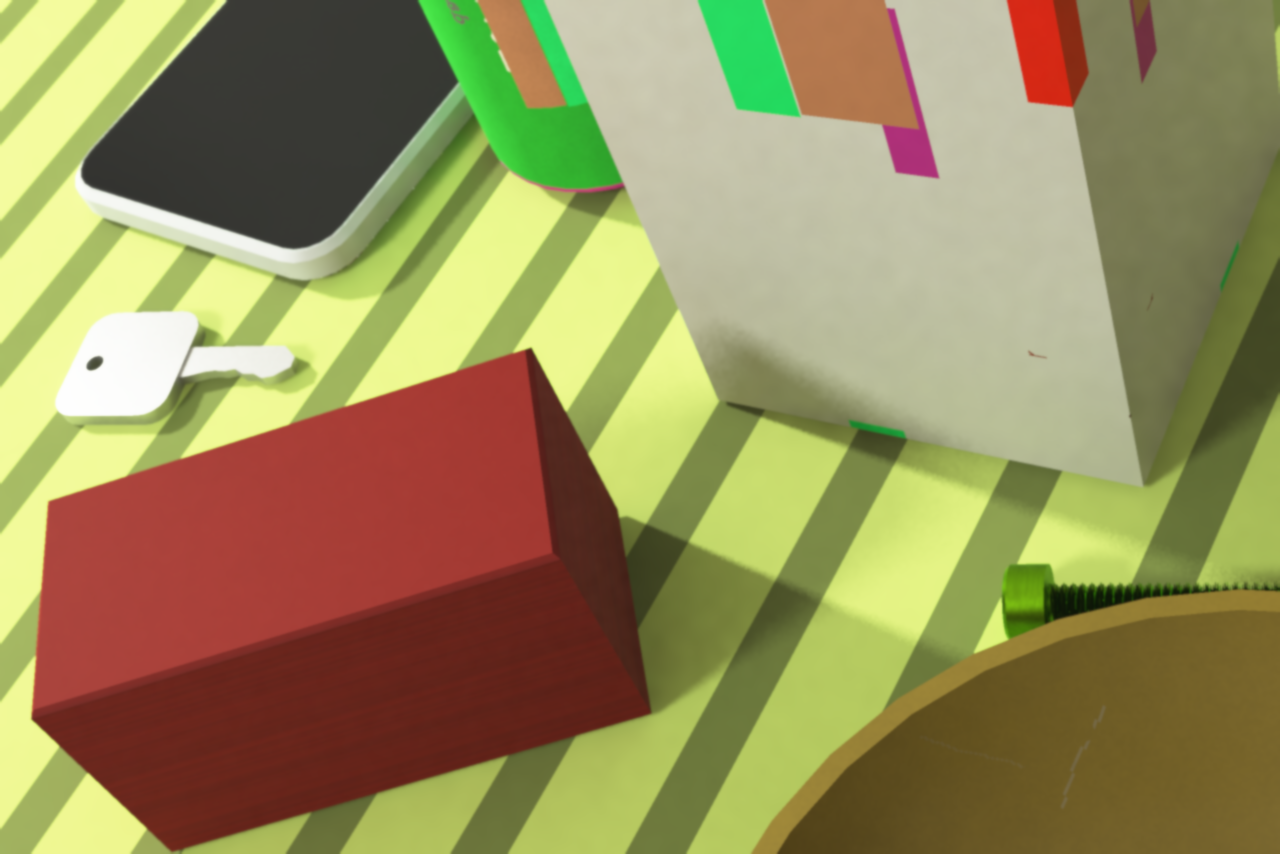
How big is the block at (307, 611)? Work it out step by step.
Real size ≈ 9.2 cm
Edge pixels: (33, 691), (619, 522)
Size in the image = sqrt((619 - 33)^2 + (691 - 522)^2) = 610 px
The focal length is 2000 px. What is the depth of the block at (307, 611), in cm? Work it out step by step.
Distance = focal length * real size / size in the image = 2000 * 9.2 / 610 = 30.2 cm
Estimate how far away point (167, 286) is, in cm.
39.7
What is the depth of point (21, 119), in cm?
44.7
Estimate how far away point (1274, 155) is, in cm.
32.9
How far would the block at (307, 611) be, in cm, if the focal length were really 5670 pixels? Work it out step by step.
Distance = focal length * real size / size in the image = 5670 * 9.2 / 610 = 85.5 cm
